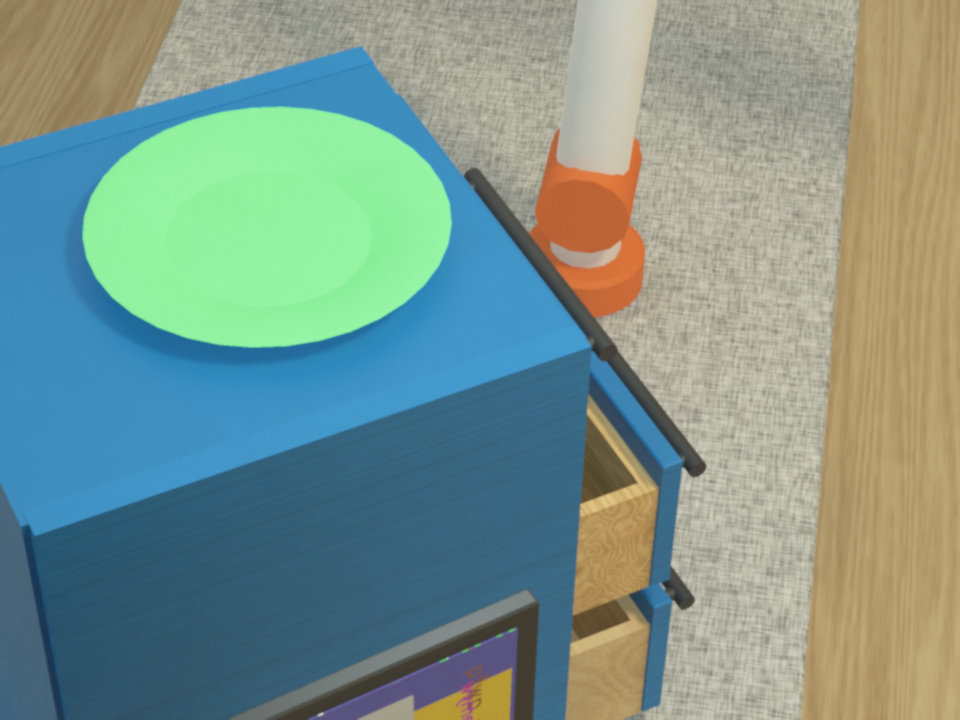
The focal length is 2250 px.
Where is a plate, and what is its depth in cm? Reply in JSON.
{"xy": [267, 227], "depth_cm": 109.6}
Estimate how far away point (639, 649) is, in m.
1.282
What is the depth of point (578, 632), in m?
1.359
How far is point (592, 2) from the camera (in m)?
1.429
